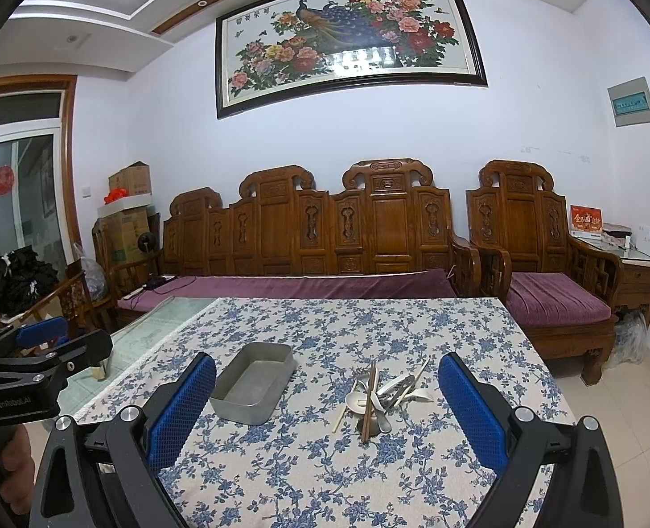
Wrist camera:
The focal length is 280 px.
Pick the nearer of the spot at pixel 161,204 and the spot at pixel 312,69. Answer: The spot at pixel 312,69
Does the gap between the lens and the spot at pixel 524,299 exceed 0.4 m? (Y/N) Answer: Y
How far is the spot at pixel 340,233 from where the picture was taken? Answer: 1.61 m
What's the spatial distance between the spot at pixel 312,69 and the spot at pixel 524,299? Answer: 1.75 m
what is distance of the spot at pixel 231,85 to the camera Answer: 1.60 m
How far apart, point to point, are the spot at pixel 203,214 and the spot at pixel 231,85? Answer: 0.99 m
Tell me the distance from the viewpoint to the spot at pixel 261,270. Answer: 1.75 m
